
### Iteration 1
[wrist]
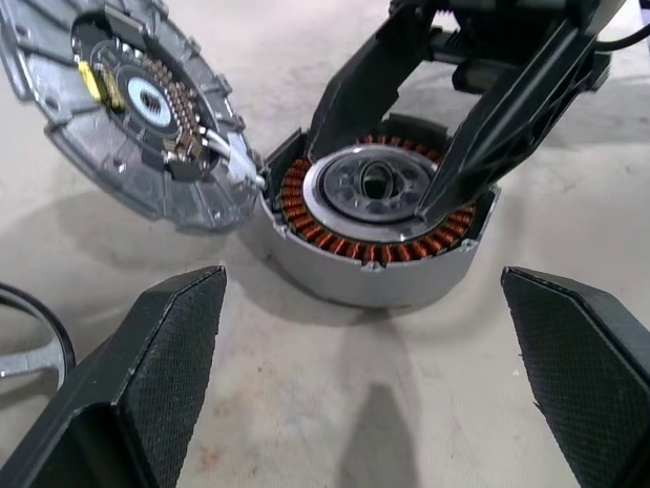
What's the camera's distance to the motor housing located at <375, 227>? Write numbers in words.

fifteen centimetres

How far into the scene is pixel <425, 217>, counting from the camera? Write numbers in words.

twelve centimetres

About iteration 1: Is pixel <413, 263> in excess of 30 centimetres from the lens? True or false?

false


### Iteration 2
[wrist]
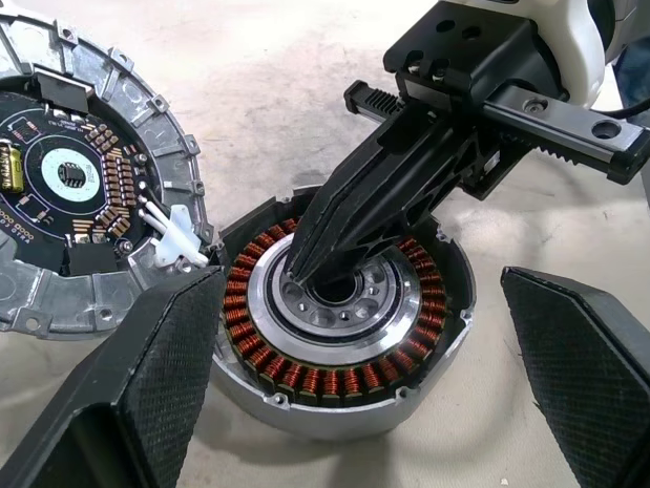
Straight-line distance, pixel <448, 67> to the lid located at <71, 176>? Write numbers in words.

twelve centimetres


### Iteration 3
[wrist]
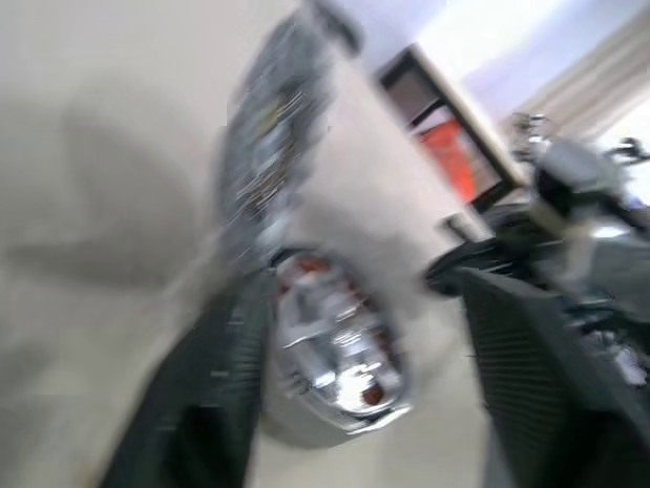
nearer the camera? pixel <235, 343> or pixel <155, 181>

pixel <235, 343>

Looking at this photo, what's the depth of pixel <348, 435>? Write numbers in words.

seventeen centimetres

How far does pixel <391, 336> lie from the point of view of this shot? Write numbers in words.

twenty-two centimetres

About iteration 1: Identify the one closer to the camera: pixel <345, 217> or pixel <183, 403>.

pixel <183, 403>

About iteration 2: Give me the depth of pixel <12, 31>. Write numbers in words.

eleven centimetres


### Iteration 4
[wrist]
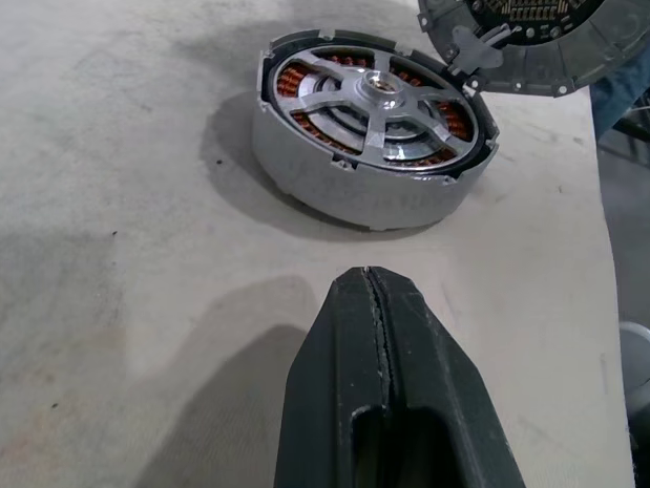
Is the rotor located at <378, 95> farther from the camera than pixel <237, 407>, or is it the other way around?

the rotor located at <378, 95>


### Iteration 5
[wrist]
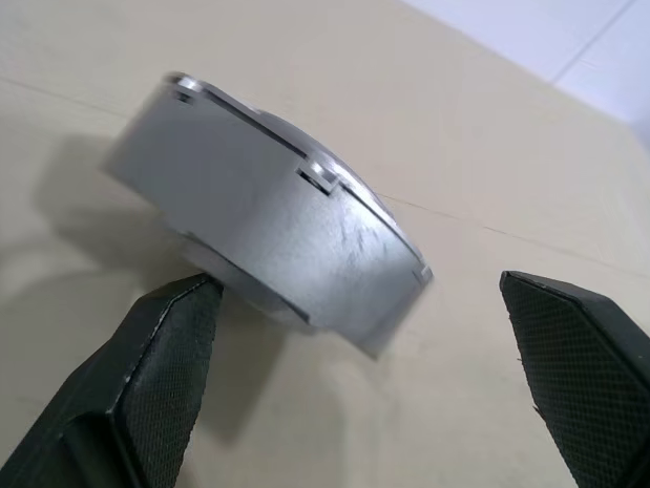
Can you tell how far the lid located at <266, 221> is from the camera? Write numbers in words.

nine centimetres

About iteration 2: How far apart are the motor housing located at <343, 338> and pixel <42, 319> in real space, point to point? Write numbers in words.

eight centimetres

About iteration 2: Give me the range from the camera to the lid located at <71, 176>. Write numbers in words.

twelve centimetres

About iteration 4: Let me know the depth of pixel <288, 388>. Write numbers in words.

seven centimetres

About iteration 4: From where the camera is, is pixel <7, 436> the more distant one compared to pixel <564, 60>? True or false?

false

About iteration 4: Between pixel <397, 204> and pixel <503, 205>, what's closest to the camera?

pixel <397, 204>

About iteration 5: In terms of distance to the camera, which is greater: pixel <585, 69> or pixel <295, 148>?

pixel <585, 69>

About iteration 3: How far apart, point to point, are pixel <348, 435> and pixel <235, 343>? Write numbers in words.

twelve centimetres

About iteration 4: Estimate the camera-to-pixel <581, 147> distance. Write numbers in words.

twenty-two centimetres

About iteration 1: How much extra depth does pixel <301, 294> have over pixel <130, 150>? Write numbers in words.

six centimetres

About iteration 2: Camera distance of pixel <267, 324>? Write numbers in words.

fourteen centimetres

